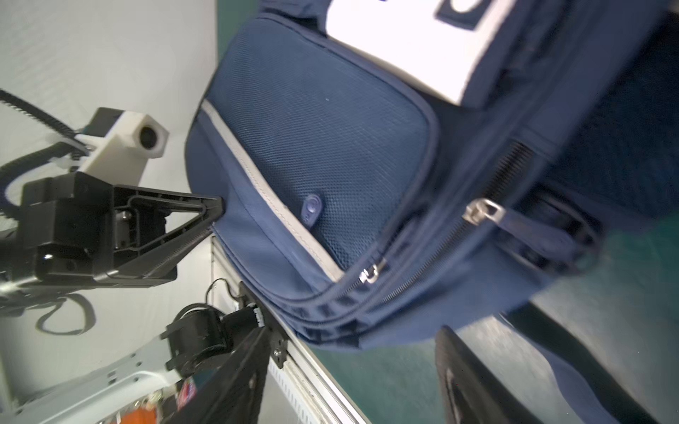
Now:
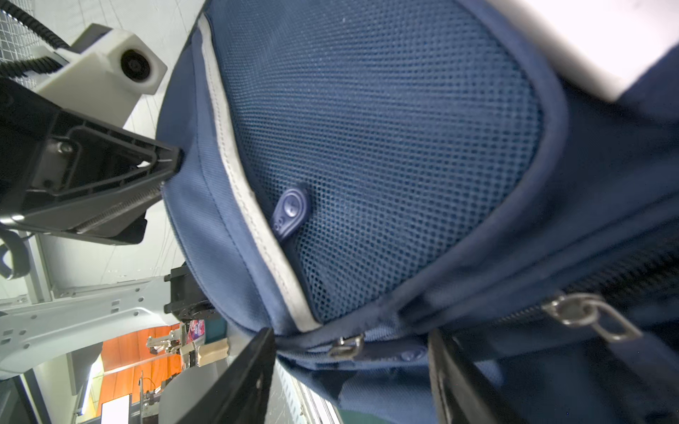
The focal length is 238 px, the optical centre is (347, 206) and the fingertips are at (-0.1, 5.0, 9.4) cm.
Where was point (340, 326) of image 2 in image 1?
[358, 264]
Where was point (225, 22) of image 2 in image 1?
[229, 104]
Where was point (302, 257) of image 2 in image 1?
[325, 236]
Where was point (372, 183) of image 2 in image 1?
[359, 179]
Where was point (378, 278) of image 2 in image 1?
[372, 231]
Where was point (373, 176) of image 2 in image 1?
[359, 175]
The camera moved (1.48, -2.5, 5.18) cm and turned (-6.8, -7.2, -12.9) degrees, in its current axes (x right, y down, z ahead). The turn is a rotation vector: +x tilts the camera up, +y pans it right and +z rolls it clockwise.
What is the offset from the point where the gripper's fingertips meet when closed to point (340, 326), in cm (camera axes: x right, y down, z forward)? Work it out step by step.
Same point in image 1: (358, 264)
Lens distortion: small
With the camera's turn undone = (358, 264) rotated by (6.8, 7.2, 12.9) degrees = (377, 240)
Shift in y = 240 − 326 = -86 px
Pixels from centre = 240 − 206 = 34 px
Depth = (focal length × move down − pixels from centre × move ahead) ÷ shift = (238 × (-2.5) − 34 × 5.18) ÷ (-86) = (-595 − 176.12) ÷ (-86) = -771.12 ÷ (-86) = 9.0 cm
Right of the camera ≈ -0.3 cm
Down from the camera ≈ 4.3 cm
Offset = (right, down, depth) − fingertips = (-0.3, 4.3, 9.0) − (-0.1, 5.0, 9.4) = (-0.2, -0.7, -0.4) cm
Between the fingers? yes
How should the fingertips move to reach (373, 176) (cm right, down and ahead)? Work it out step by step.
Same point in image 1: (359, 175)
Lens distortion: small, but non-square pixels can throw off triangulation
Depth ≈ 8.1 cm
Right of the camera = (x − centre x) × depth ÷ focal length = (373 − 347) × 8.1 ÷ 238 = 0.9 cm
Down from the camera = (y − centre y) × depth ÷ focal length = (176 − 206) × 8.1 ÷ 238 = -1.0 cm
Offset = (right, down, depth) − fingertips = (0.9, -1.0, 8.1) − (-0.1, 5.0, 9.4) = (1.0, -6.0, -1.3) cm
Between the fingers? no
